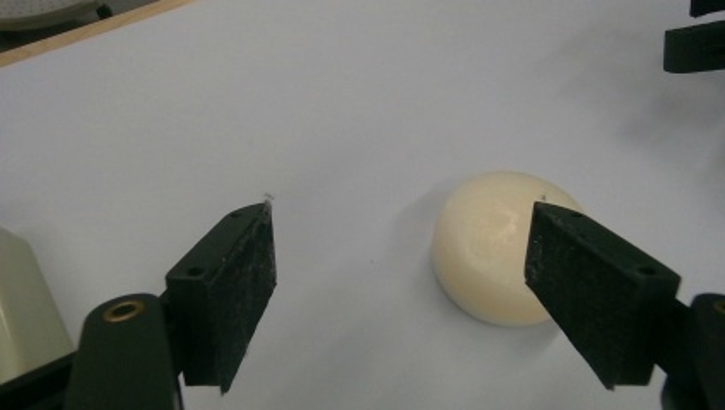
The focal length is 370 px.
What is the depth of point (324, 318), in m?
0.17
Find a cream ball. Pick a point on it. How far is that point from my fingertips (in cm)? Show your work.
Where the fingertips would meet: pixel (394, 229), depth ≈ 11.4 cm
Cream ball: pixel (484, 217), depth ≈ 15.1 cm
Forward = object depth - fingertip depth = 15.1 - 11.4 = 3.7 cm
Right of the fingertips ≈ 4.0 cm
Down from the fingertips ≈ -0.2 cm
Total distance = √(forward² + right² + down²) = √(3.7² + 4.0² + (-0.2)²) = 5.5 cm
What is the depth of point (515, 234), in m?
0.15
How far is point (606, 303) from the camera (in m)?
0.07
